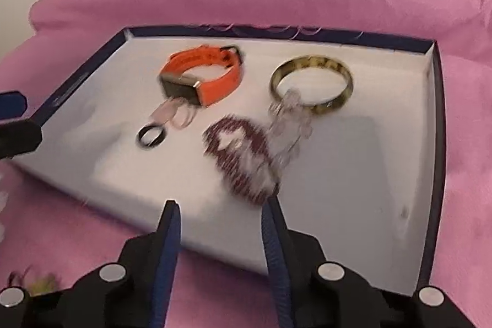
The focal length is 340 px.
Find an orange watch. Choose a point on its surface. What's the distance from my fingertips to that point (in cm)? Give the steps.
Where the fingertips would meet: at (222, 220), depth ≈ 12.9 cm
Orange watch: at (178, 85), depth ≈ 25.2 cm
Ahead = object depth − fingertip depth = 25.2 − 12.9 = 12.3 cm
Right of the fingertips ≈ -3.2 cm
Down from the fingertips ≈ -6.8 cm
Straight-line distance = √(ahead² + right² + down²) = √(12.3² + (-3.2)² + (-6.8)²) = 14.4 cm
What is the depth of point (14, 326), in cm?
5.3
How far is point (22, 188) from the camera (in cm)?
24.7
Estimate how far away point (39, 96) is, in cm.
35.3
